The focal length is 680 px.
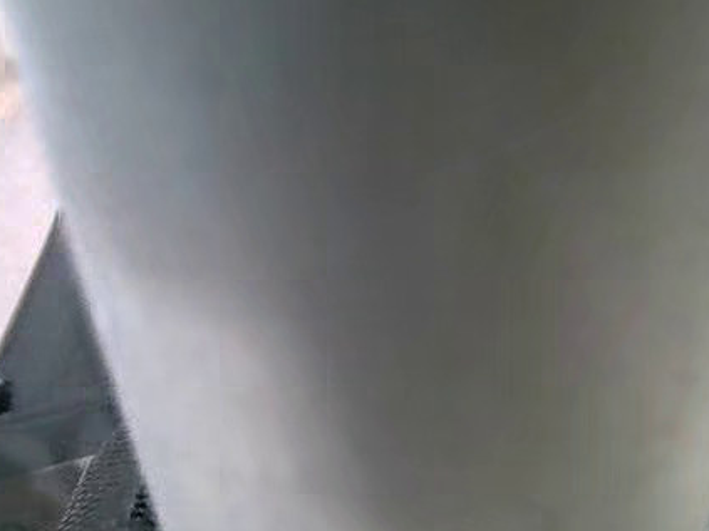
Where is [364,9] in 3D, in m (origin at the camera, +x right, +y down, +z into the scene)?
(0.001, -0.015, 0.038)

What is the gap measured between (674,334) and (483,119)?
22 mm

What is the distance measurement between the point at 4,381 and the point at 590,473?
0.719 ft

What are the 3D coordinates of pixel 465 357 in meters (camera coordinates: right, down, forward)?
(0.008, 0.006, 0.048)

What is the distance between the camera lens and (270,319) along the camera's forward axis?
0.159 ft

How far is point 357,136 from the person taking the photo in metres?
0.041

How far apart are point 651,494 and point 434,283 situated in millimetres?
29

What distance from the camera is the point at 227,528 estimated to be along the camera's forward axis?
61 mm

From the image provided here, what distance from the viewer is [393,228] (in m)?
0.044

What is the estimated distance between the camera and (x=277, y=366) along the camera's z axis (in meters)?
0.050

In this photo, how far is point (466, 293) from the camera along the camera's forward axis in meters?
0.045

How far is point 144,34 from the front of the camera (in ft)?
0.134

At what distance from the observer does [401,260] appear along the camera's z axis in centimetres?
4.5

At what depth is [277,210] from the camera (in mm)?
44

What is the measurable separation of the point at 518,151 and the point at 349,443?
1.00 inches

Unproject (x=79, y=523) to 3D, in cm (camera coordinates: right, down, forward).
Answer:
(-2.8, 2.6, 6.8)

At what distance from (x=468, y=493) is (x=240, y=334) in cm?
2.2
